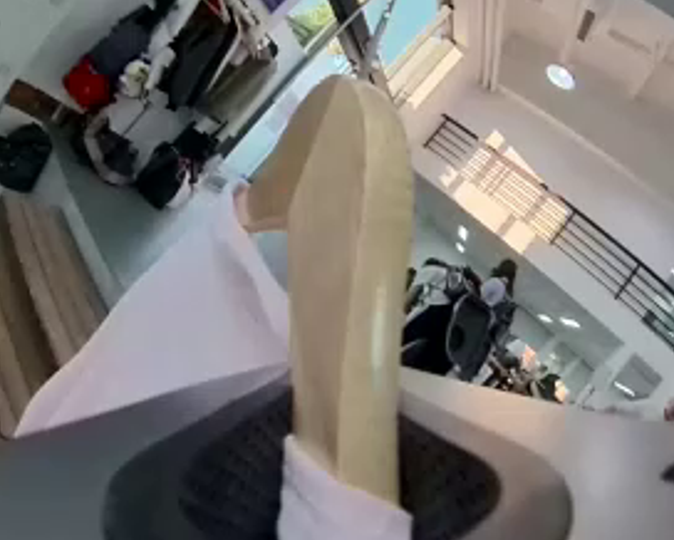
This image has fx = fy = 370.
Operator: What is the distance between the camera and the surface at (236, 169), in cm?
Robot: Depth: 383.2cm.
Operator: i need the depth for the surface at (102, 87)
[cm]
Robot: I'd estimate 162.8cm.
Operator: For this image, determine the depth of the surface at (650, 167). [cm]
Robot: Its depth is about 510.2cm.
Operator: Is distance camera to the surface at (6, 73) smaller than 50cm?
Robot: no
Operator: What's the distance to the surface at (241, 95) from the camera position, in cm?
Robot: Approximately 230.9cm.
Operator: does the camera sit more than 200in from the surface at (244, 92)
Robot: no
